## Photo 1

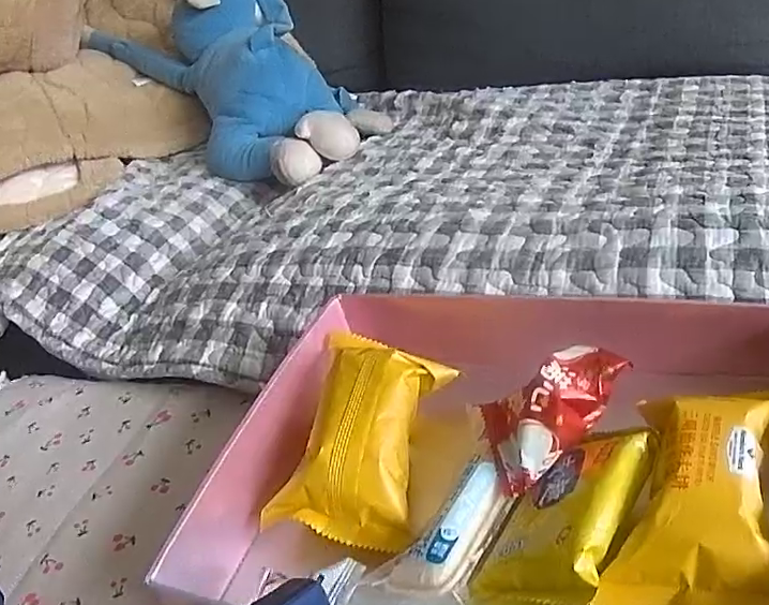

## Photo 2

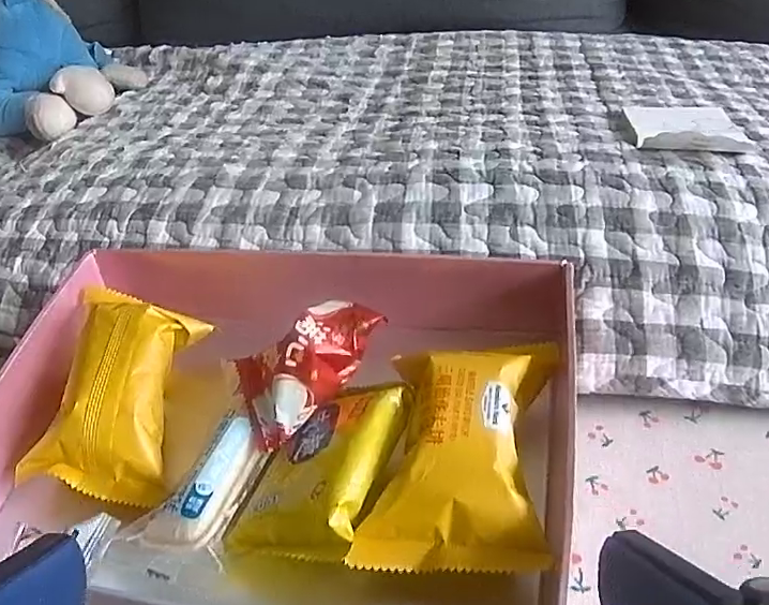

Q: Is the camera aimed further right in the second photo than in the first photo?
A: yes
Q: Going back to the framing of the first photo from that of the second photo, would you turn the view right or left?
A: left
